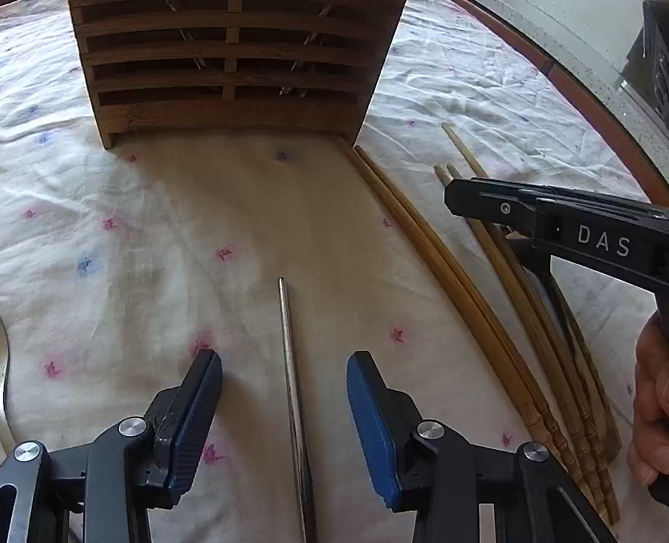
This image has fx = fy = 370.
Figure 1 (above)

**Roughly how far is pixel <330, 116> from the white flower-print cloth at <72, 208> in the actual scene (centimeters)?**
13.7 cm

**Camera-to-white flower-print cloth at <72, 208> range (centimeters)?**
13.4 cm

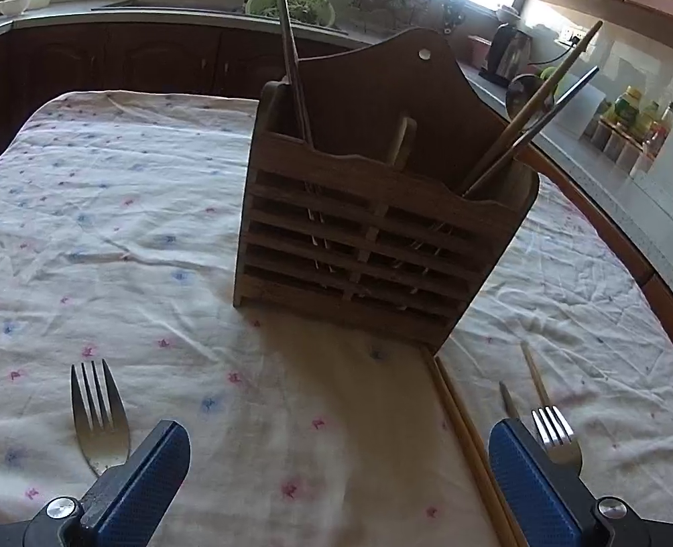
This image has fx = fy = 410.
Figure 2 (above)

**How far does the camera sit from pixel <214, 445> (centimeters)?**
18.4 cm

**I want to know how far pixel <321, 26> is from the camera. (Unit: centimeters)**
110.0 cm

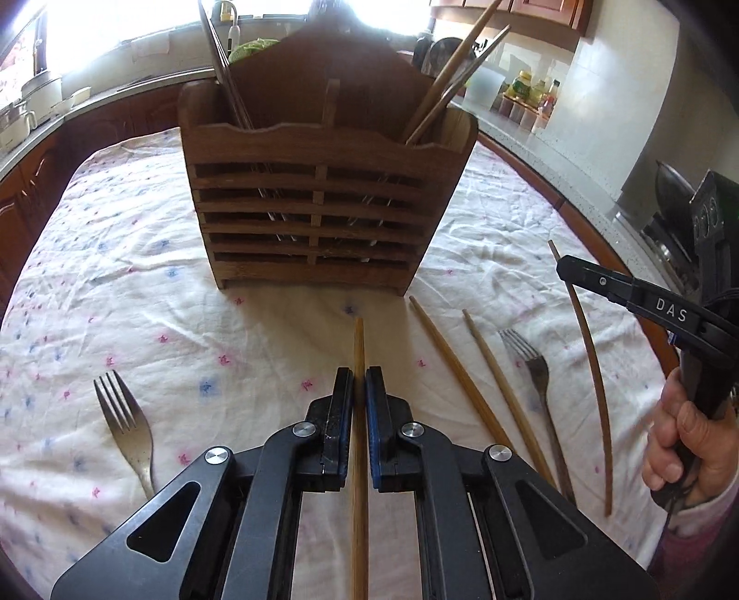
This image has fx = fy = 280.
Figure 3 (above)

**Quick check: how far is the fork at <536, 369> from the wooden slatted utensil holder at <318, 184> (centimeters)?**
20.9 cm

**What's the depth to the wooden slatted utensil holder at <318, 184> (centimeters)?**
13.6 cm

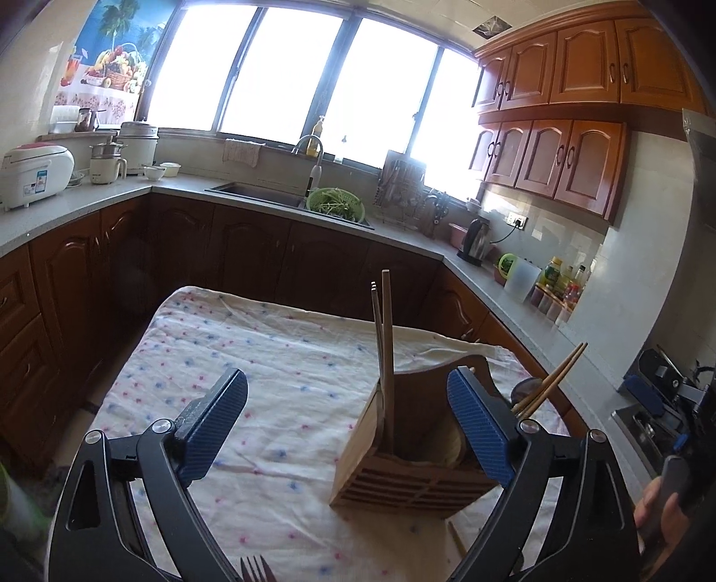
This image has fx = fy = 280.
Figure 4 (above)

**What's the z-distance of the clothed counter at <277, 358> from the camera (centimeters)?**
40.2 cm

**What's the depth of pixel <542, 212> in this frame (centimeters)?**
122.7 cm

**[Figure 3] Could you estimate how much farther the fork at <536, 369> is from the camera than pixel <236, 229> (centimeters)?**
4.1 cm

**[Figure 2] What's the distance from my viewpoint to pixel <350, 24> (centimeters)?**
136.3 cm

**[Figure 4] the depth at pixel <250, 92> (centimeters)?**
143.5 cm

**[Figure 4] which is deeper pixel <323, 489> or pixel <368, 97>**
pixel <368, 97>

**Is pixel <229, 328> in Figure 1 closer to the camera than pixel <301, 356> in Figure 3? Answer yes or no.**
yes

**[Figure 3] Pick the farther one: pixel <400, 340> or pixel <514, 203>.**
pixel <514, 203>

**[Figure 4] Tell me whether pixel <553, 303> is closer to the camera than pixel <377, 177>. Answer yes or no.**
yes

